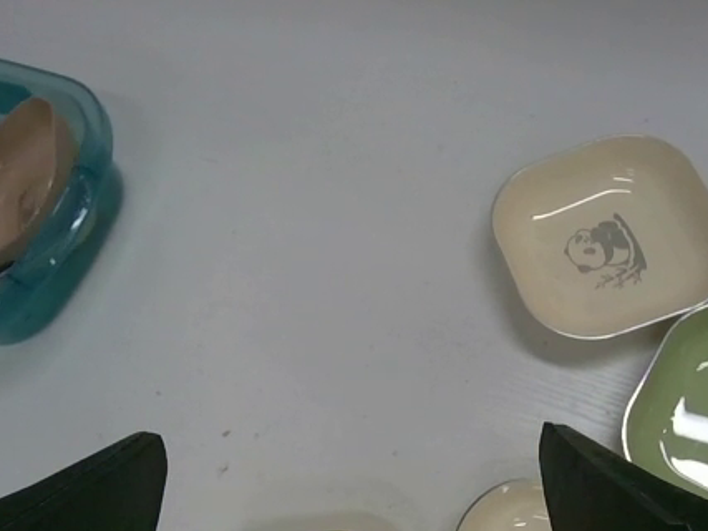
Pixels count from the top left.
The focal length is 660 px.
If the photo were rotated 180 degrees, which side would the panda drawing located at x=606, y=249 end up on, left or right?
Answer: Left
Moving sideways at a steady speed, the panda drawing would exit the picture quickest by heading which way, left or right?
Answer: Right
